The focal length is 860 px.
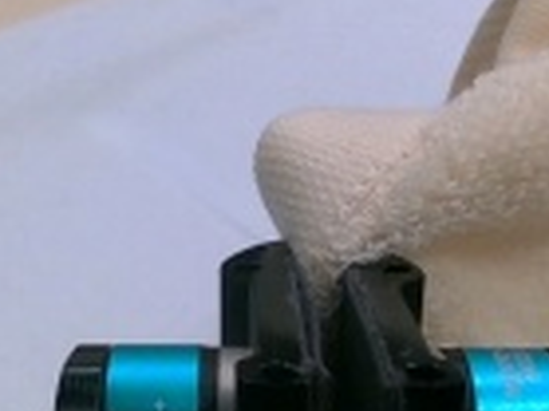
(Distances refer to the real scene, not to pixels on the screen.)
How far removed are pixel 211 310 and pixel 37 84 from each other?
0.15 m

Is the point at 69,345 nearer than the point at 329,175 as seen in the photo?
No

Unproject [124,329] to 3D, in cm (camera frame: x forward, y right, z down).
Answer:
(27.6, -4.9, 4.1)

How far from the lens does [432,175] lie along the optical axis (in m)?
0.12

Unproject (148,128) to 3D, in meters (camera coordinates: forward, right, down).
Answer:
(0.361, -0.053, -0.032)

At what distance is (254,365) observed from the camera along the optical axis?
7.9 centimetres

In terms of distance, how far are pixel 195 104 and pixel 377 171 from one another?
269 millimetres

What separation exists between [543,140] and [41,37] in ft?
1.05

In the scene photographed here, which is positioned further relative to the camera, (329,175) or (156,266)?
(156,266)

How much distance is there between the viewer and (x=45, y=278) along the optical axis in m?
0.29

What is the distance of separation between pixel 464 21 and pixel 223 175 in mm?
198

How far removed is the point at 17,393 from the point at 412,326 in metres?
0.19

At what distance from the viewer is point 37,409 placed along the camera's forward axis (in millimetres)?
248

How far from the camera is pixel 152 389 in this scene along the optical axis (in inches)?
3.14

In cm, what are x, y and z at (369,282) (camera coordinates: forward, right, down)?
(10.1, 1.1, 0.9)

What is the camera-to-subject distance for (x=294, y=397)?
0.08 meters

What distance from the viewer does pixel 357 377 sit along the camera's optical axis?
0.288 feet

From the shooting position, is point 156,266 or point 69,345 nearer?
point 69,345

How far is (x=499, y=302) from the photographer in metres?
0.13

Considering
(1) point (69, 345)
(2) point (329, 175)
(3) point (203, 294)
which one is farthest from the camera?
(3) point (203, 294)

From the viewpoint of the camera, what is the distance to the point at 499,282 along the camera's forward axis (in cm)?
12.9

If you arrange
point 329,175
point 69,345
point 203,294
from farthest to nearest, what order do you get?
point 203,294, point 69,345, point 329,175

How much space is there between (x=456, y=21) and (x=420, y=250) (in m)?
0.37
